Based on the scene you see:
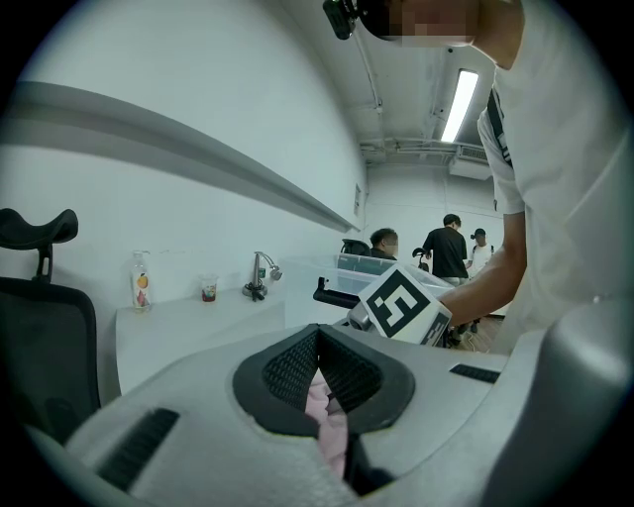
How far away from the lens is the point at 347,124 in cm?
170.6

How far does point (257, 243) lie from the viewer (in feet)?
3.123

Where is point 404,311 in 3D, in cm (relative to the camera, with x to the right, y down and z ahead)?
(8.3, 5.5, 12.2)

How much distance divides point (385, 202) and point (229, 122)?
295.3cm

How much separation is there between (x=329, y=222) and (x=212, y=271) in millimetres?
1503

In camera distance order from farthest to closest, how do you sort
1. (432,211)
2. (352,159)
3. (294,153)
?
(432,211), (352,159), (294,153)

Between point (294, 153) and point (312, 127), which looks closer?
point (294, 153)

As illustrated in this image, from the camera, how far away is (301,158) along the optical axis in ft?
3.262

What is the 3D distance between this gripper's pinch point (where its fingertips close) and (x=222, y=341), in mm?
482

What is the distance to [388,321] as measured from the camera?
13.1 cm

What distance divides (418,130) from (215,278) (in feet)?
10.575

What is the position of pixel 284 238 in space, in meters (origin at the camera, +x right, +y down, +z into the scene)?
(-0.242, -0.110, 1.194)

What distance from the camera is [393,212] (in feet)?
8.956

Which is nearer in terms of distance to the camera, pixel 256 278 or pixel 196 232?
pixel 196 232

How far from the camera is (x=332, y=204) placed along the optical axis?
1.561 m

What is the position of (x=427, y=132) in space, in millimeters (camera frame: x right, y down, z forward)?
(1757, -1871, 1649)

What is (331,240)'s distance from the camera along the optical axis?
205.2 cm

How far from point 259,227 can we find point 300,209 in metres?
0.506

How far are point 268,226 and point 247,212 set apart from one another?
0.204m

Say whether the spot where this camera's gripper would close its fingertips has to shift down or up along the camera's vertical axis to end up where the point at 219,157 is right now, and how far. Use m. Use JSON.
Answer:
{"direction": "up", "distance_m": 0.531}

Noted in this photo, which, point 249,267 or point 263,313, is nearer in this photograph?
point 263,313

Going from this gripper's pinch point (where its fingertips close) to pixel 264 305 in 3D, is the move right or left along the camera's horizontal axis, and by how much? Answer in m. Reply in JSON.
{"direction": "left", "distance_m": 0.257}

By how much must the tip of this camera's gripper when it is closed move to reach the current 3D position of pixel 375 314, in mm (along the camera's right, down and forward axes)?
(57, 13, 37)

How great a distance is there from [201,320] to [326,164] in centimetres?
150.3

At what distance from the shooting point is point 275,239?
110.7 centimetres

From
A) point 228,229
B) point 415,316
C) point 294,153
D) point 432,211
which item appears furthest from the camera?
point 432,211

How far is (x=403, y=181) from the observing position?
2599 millimetres
